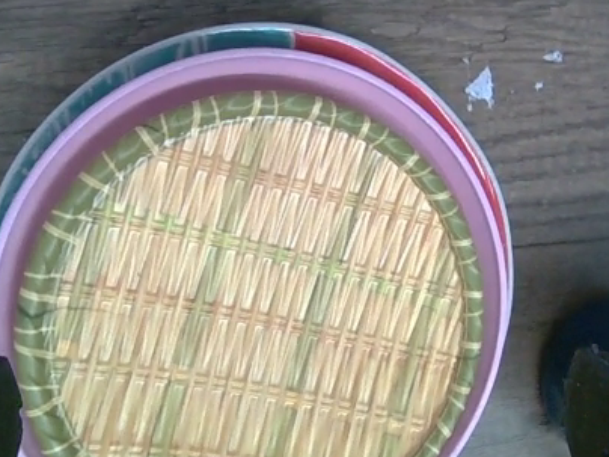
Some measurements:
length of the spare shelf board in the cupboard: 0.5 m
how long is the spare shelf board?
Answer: 0.5 m
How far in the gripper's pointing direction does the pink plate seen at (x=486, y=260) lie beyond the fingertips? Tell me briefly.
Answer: Approx. 133mm.
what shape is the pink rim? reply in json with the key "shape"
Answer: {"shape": "round"}
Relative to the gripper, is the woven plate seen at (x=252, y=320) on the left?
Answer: yes
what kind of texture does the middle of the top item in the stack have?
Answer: woven, like straw or wicker
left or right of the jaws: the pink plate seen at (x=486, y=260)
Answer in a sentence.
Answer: Pretty sure it's right.
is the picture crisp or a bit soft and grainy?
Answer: a bit soft and grainy
